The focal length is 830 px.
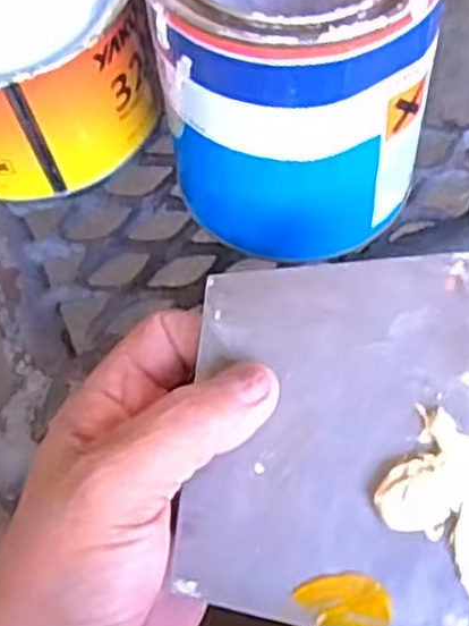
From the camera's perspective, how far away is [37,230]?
0.387m

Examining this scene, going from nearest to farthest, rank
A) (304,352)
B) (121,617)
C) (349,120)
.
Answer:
(121,617)
(304,352)
(349,120)

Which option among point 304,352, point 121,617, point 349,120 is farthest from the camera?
point 349,120

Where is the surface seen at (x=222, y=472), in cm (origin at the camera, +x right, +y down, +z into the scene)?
(-0.4, 4.9, 25.5)

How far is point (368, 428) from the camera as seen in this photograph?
252 mm

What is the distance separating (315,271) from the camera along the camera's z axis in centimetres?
27.1

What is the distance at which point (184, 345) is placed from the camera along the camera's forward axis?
0.927ft

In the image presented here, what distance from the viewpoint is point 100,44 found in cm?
33.1

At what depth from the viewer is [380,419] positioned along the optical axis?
252 mm

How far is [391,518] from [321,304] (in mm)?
70

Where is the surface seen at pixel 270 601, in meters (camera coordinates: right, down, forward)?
(0.010, 0.084, 0.239)

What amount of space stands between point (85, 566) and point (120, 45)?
212mm

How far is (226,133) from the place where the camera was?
0.996 ft

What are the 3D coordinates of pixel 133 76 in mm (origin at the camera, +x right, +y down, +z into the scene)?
(-43, -100, 359)

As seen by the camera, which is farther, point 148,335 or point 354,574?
point 148,335

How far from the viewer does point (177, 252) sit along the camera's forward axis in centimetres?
37.1

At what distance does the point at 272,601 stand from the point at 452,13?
22.5 centimetres

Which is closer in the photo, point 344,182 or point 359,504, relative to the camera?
point 359,504

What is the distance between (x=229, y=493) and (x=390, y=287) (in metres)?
0.083

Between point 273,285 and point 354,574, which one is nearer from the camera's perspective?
point 354,574

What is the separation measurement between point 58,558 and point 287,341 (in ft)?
0.310

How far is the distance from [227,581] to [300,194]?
0.159 metres

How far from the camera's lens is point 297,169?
1.072 ft
